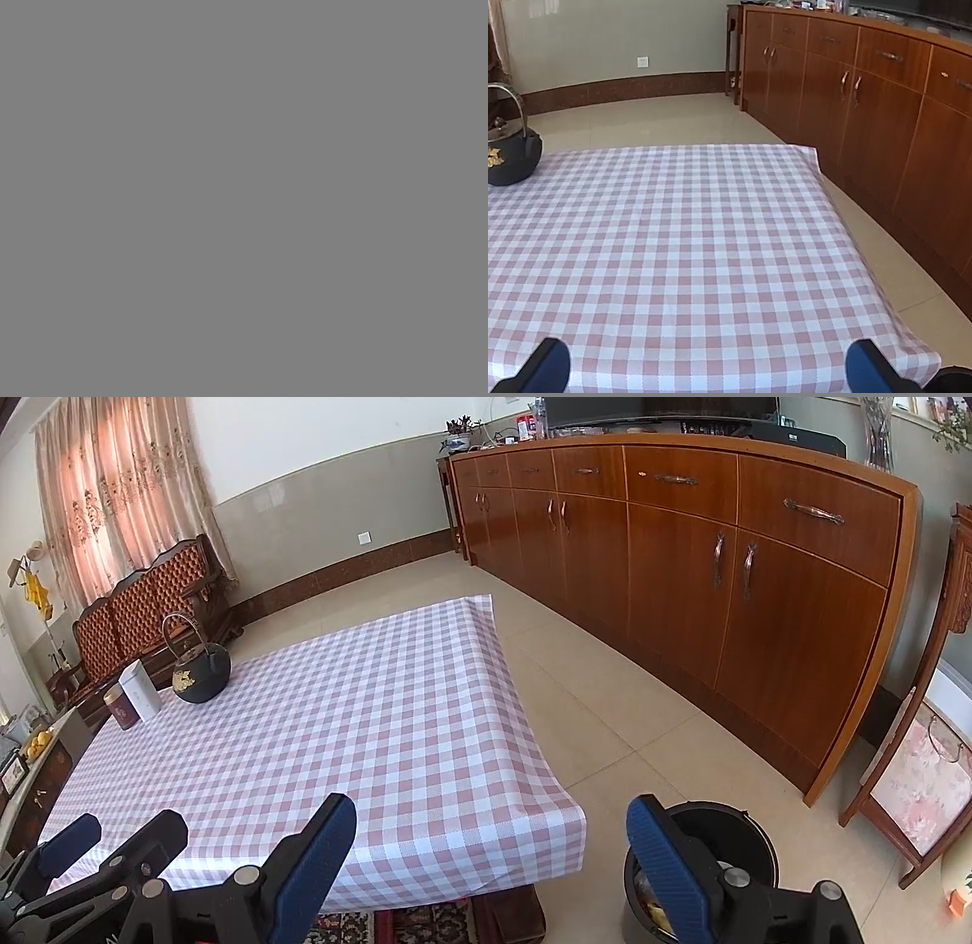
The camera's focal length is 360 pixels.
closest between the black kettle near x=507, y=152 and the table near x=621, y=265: The table.
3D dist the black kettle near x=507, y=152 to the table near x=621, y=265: 13.3 inches.
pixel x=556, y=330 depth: 12.2 inches.
